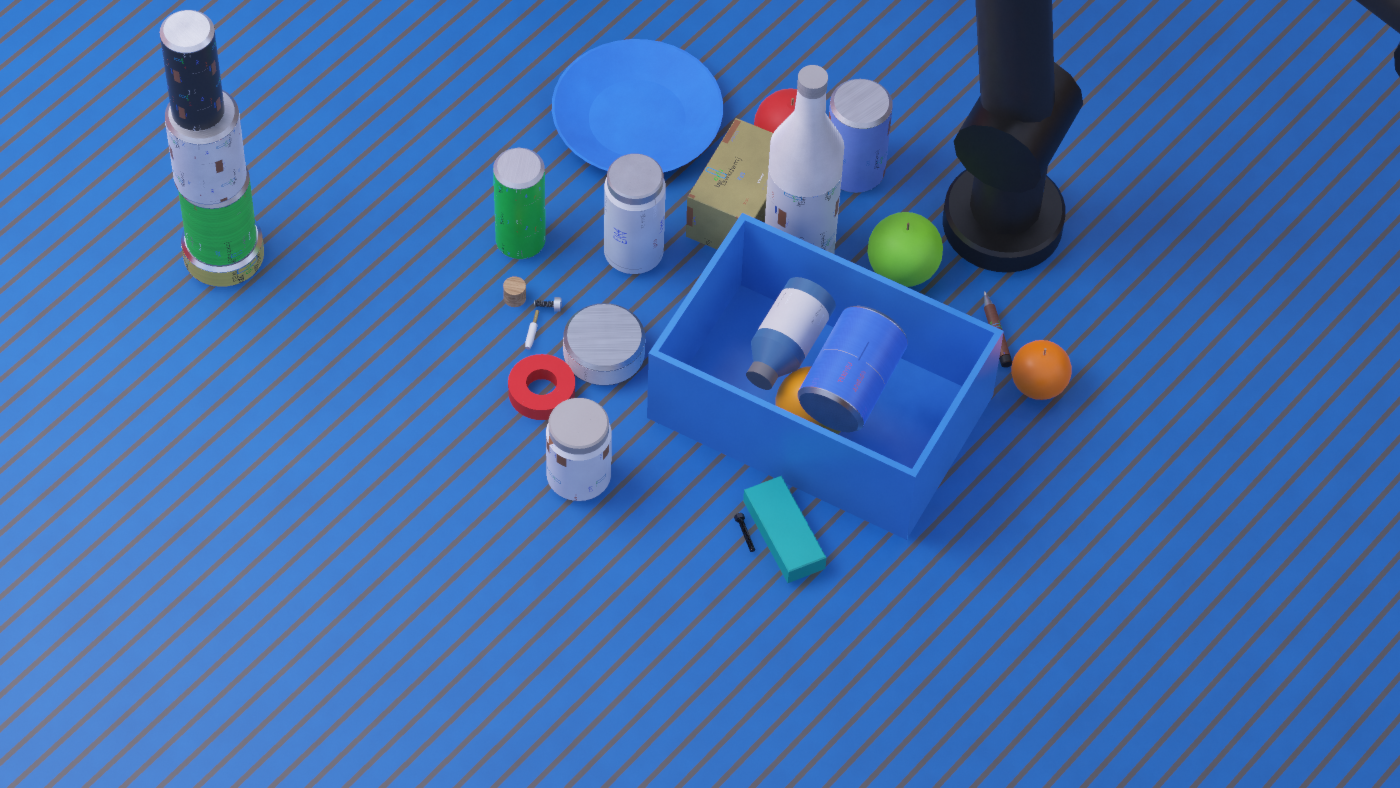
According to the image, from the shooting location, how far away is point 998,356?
3894mm

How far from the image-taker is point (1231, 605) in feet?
12.57

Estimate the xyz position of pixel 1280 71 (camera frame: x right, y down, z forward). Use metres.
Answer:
(0.640, -0.355, 4.205)

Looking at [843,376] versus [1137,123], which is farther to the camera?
[1137,123]

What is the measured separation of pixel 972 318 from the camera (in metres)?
3.87

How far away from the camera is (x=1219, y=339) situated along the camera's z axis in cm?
400.7

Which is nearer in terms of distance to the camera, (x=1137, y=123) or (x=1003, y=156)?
(x=1003, y=156)

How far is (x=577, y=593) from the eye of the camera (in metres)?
3.82

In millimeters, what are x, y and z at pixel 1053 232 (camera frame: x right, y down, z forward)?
(374, -171, 4034)

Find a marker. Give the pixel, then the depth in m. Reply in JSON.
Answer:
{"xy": [997, 324], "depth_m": 3.995}

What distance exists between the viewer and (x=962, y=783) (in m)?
3.71

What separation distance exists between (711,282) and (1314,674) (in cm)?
72.6

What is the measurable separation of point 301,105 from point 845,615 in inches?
33.65

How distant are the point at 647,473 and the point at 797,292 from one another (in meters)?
0.24

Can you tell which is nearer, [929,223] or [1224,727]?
[1224,727]

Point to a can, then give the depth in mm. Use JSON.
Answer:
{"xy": [192, 70], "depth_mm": 3717}

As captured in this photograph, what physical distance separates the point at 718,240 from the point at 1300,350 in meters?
0.62

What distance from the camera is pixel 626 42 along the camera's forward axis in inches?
164.27

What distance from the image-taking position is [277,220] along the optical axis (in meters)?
4.06
